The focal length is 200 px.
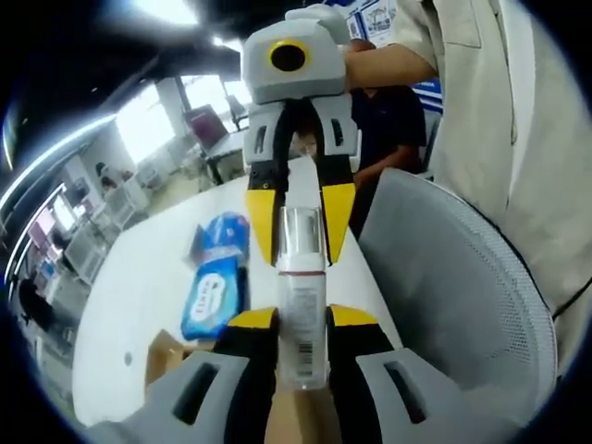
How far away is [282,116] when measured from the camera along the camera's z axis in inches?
5.40

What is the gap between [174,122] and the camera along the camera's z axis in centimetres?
346.3

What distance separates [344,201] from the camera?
0.373ft

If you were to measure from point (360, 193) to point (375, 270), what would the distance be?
0.597 metres

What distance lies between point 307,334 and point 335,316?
0.066 feet

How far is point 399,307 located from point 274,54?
0.358 metres

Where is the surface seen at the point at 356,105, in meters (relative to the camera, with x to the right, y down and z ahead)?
(0.269, -0.577, 0.841)

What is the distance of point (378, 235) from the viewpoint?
32.4cm

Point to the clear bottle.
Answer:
(302, 304)

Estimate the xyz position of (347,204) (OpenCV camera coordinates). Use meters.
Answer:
(0.026, -0.009, 0.113)

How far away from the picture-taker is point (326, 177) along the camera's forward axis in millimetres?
118

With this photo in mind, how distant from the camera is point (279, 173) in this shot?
13.0 centimetres

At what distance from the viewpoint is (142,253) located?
21.57 inches

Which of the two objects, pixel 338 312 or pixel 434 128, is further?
pixel 434 128

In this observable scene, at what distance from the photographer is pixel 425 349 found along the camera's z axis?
0.650 ft

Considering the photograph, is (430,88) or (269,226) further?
(430,88)

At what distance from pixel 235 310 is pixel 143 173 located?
4.814 m

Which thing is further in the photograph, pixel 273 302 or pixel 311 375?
pixel 273 302
